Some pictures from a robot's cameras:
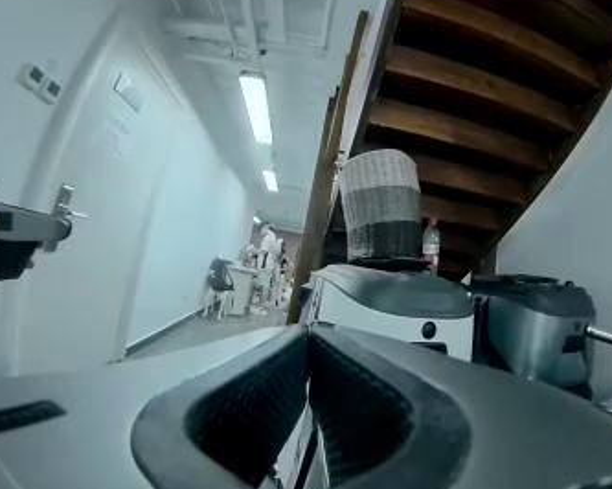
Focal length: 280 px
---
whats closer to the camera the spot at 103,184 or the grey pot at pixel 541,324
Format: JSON {"estimate": "grey pot at pixel 541,324"}
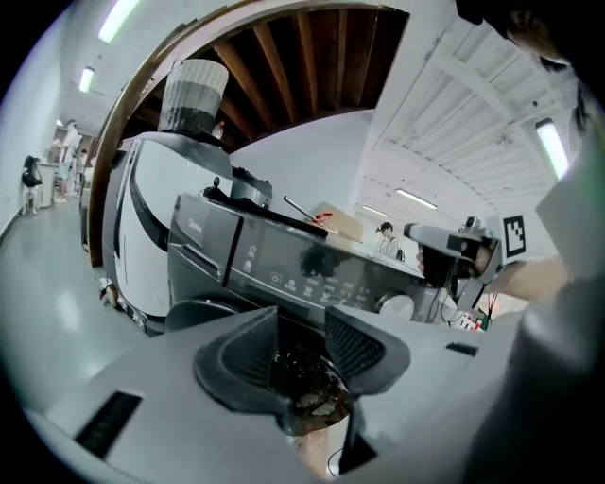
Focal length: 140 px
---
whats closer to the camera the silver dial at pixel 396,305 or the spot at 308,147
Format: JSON {"estimate": "silver dial at pixel 396,305"}
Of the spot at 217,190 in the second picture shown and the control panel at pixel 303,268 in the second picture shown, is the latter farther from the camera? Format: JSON {"estimate": false}
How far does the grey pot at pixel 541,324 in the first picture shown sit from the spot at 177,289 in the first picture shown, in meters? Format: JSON {"estimate_m": 3.03}
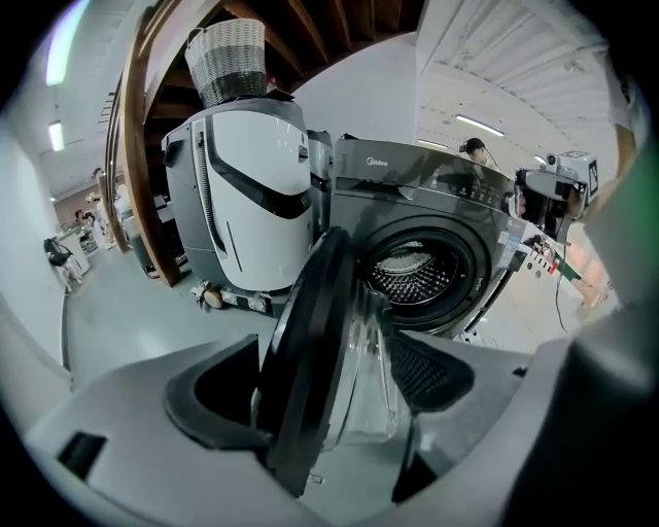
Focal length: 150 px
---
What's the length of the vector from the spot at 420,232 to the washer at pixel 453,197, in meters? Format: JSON {"estimate_m": 0.12}
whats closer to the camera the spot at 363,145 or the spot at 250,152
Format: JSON {"estimate": "spot at 363,145"}
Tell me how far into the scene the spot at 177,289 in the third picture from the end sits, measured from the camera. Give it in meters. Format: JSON {"estimate_m": 2.88}
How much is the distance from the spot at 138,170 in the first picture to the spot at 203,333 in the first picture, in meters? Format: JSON {"estimate_m": 2.14}
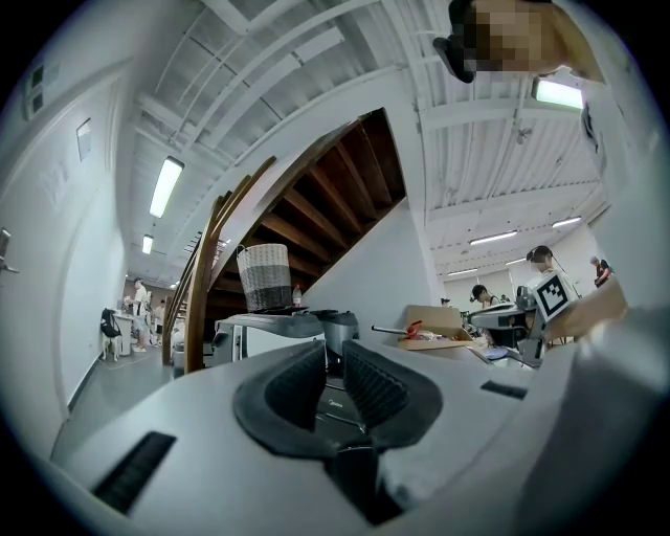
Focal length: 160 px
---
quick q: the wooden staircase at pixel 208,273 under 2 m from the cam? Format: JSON {"estimate": true}
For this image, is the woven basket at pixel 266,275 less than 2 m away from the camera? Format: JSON {"estimate": true}
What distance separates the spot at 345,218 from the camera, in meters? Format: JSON {"estimate_m": 1.69}
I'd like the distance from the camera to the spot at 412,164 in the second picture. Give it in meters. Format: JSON {"estimate_m": 2.03}
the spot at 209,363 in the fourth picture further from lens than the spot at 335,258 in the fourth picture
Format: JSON {"estimate": false}
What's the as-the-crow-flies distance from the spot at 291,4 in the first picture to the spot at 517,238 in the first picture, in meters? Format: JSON {"estimate_m": 2.19}
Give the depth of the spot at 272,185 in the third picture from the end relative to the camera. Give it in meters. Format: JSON {"estimate_m": 1.70}
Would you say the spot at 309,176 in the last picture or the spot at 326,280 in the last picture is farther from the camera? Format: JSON {"estimate": "spot at 326,280 in the last picture"}
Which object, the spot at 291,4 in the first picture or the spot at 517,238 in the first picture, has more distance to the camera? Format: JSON {"estimate": "spot at 517,238 in the first picture"}
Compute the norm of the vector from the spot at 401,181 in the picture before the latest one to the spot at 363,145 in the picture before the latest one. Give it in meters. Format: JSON {"estimate_m": 0.12}
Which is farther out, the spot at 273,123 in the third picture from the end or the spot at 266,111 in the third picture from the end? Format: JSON {"estimate": "spot at 273,123 in the third picture from the end"}
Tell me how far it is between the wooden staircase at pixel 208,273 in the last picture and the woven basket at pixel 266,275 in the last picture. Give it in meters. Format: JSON {"estimate_m": 0.87}
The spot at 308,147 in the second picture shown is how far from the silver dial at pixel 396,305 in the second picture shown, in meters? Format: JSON {"estimate_m": 1.85}
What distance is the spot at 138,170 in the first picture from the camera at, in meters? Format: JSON {"estimate_m": 1.70}
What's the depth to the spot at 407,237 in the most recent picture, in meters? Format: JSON {"estimate_m": 1.88}
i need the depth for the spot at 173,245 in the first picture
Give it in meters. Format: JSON {"estimate_m": 2.56}
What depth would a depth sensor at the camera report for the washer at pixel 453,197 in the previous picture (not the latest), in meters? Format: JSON {"estimate_m": 0.29}
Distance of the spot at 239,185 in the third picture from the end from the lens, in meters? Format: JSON {"estimate_m": 1.12}
